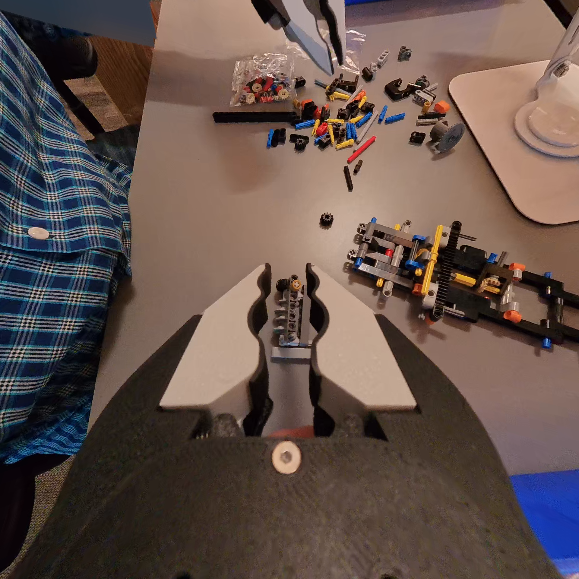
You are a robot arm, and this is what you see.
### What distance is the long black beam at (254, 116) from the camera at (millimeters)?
298 mm

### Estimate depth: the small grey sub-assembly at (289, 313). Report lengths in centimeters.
19.2 cm

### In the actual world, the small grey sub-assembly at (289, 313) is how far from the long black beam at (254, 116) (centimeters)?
25.7 cm

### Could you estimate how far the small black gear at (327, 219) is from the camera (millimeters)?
243 mm

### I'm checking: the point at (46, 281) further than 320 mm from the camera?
no

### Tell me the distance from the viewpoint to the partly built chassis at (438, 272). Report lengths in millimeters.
221 mm

